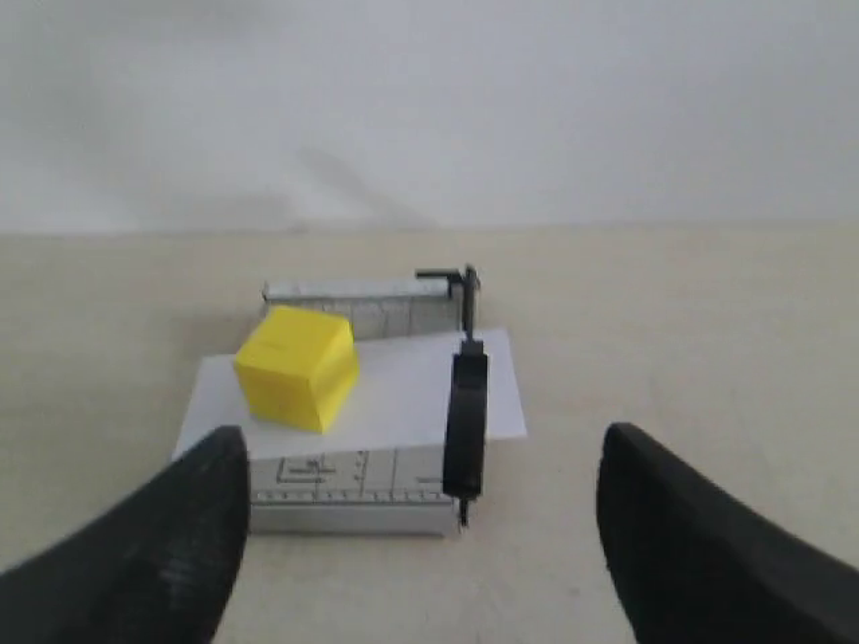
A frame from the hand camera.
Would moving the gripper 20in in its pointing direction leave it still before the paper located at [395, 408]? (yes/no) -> no
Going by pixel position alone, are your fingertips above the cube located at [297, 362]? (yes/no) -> No.
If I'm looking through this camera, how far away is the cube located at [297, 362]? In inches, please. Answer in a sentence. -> The distance between the lens and the cube located at [297, 362] is 18in.
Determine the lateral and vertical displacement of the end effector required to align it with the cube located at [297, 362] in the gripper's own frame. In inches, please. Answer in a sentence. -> In the gripper's frame, pointing the fingers straight at the cube located at [297, 362] calls for a shift of 3in to the left and 5in down.
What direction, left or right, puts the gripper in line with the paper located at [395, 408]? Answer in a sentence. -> To line up with the paper located at [395, 408], the gripper must shift left.
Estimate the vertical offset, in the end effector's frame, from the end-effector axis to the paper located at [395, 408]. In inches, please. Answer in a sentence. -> The up/down offset of the paper located at [395, 408] from the tool axis, in the gripper frame, is 7in down.
